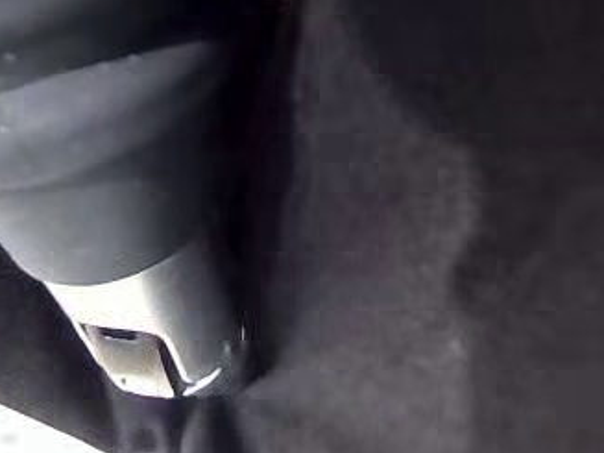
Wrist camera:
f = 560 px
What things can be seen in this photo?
A tapered device with a pale end, a dark fabric-like surface, and a bright patch in a corner
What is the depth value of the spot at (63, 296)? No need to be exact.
It's about 7 centimeters away.
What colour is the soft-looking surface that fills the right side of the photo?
It is very dark grey, close to black.
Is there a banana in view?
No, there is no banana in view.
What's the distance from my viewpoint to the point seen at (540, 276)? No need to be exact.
Its depth is about 7 centimeters.
